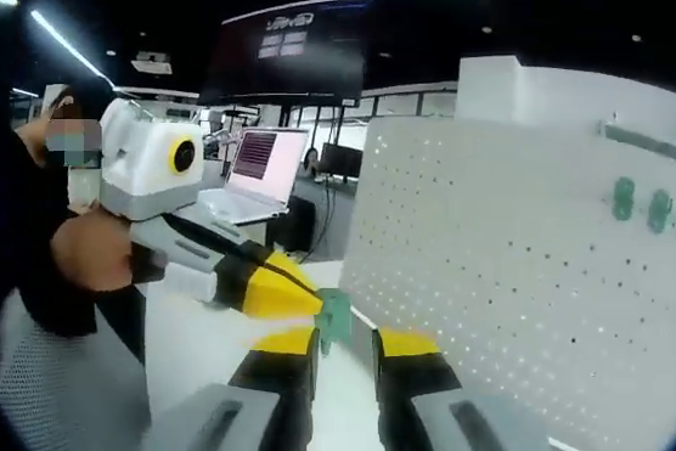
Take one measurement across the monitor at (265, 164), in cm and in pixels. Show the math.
True size ≈ 21.9 cm
Edge pixels: (256, 194), (277, 129)
Size in the image = √((277 − 256)² + (194 − 129)²) = 68 px
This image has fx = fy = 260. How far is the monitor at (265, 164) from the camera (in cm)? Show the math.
Distance from the camera = focal length × true size ÷ size in the image = 260 × 21.9 ÷ 68 = 83.7 cm
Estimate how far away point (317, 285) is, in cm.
56.1
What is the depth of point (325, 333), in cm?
15.1
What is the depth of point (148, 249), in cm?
12.2
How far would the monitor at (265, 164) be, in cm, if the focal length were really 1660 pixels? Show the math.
Distance from the camera = focal length × true size ÷ size in the image = 1660 × 21.9 ÷ 68 = 534.6 cm
